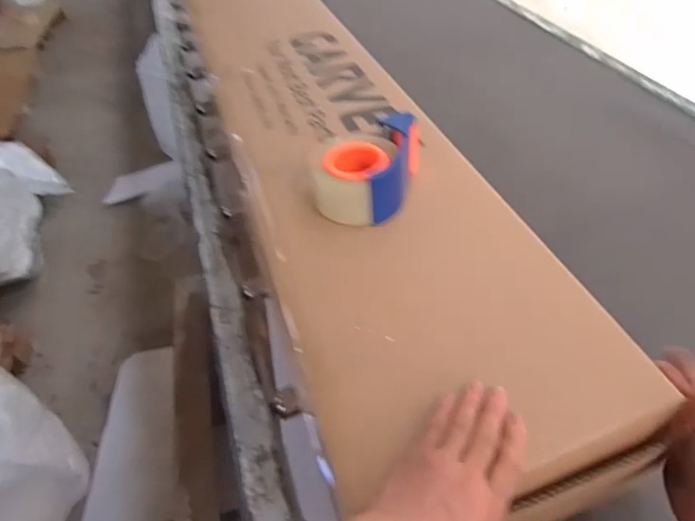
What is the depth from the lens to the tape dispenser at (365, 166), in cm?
60.6
